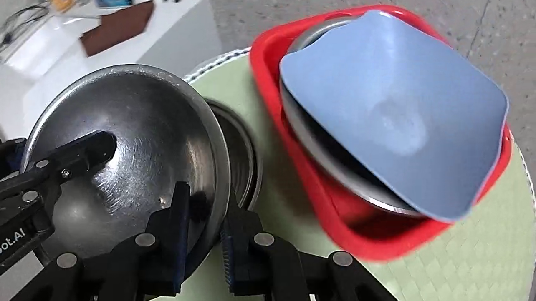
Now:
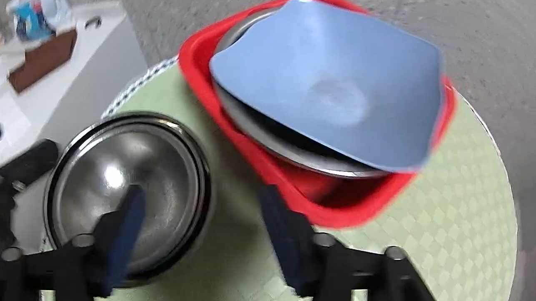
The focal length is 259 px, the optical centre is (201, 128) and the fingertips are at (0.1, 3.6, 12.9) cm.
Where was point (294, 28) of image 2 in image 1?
[369, 41]
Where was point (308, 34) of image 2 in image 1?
[381, 50]
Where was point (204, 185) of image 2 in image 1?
[249, 186]
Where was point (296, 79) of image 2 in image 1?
[362, 93]
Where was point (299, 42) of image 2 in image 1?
[371, 56]
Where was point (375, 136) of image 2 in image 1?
[424, 173]
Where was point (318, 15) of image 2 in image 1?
[394, 32]
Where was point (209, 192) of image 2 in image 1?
[252, 194]
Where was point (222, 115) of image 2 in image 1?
[282, 118]
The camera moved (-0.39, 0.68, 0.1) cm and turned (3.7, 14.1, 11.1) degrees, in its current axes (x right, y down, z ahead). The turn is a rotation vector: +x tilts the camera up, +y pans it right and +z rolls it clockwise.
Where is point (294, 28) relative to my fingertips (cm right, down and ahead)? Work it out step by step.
Same point in image 1: (369, 41)
Lens distortion: too large to triangulate
Depth ≈ 22.7 cm
Right of the camera ≈ 9.1 cm
Down from the camera ≈ -9.7 cm
From the fingertips = (right, down, depth) − fingertips = (9.1, -9.7, 22.7) − (0.1, 3.6, 12.9) = (9.0, -13.3, 9.8) cm
Is that point where the fingertips would close? no
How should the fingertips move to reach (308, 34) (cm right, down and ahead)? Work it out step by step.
Same point in image 1: (381, 50)
Lens distortion: too large to triangulate
Depth ≈ 22.7 cm
Right of the camera ≈ 10.6 cm
Down from the camera ≈ -9.2 cm
From the fingertips = (right, down, depth) − fingertips = (10.6, -9.2, 22.7) − (0.1, 3.6, 12.9) = (10.5, -12.8, 9.8) cm
Is that point where the fingertips would close? no
